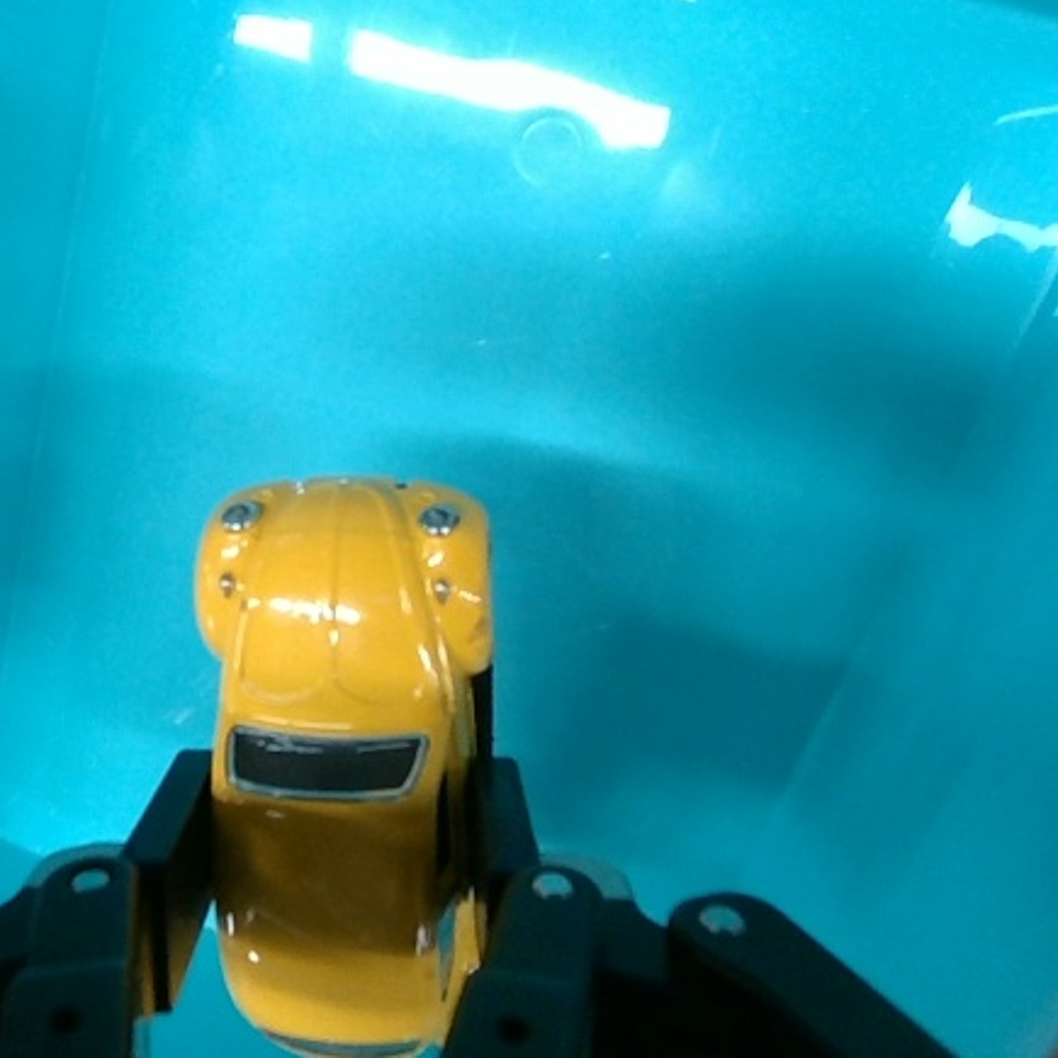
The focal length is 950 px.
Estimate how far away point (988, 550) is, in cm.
20.8
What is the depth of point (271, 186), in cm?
23.0
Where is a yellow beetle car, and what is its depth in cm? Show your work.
Location: (344, 618)
Edge pixels: (213, 774), (466, 763)
Size in the image = √((466 − 213)² + (774 − 763)²) = 253 px
Actual size ≈ 3.8 cm
Depth = focal length × actual size ÷ size in the image = 950 × 3.8 ÷ 253 = 14.3 cm
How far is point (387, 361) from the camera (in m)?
0.236
